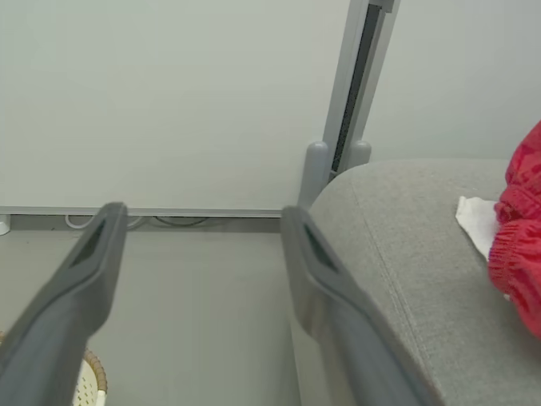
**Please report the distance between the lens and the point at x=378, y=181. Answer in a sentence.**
The camera is 0.458m from the point at x=378, y=181.

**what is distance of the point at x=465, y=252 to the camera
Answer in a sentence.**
It's roughly 0.348m from the lens.

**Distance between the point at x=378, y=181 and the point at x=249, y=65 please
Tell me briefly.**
Just about 0.319m.

